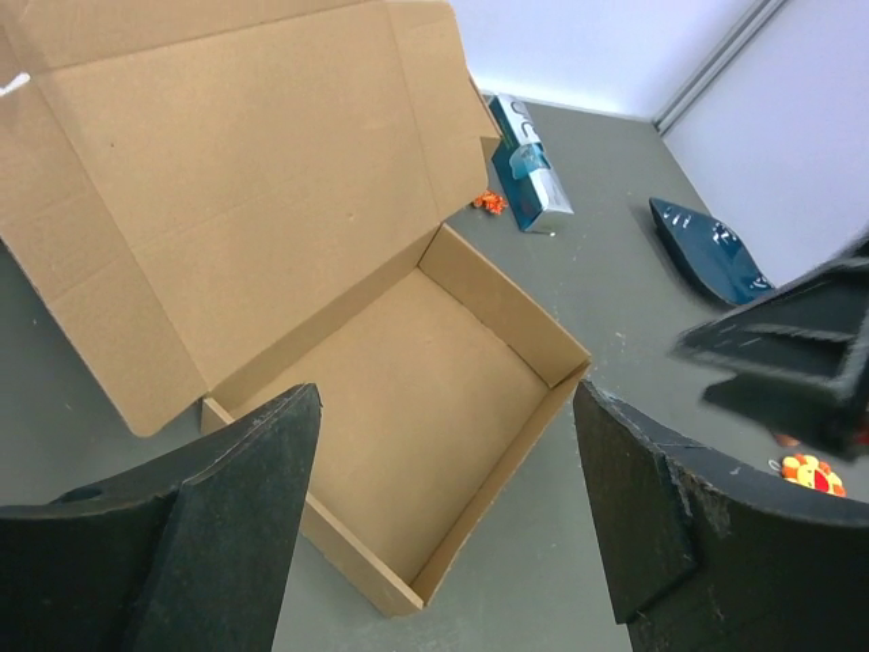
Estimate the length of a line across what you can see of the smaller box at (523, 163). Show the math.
Real size ≈ 6.1 cm
Edges: (498, 175), (545, 154)
Apparent size = √((545 − 498)² + (175 − 154)²) = 51 px
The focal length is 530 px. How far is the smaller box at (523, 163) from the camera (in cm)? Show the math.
Depth = focal length × real size ÷ apparent size = 530 × 6.1 ÷ 51 = 63.4 cm
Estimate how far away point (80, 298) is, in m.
0.255
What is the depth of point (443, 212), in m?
0.479
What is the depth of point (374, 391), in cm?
44.0
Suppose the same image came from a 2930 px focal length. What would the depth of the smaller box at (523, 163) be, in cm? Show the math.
Depth = focal length × real size ÷ apparent size = 2930 × 6.1 ÷ 51 = 350.5 cm
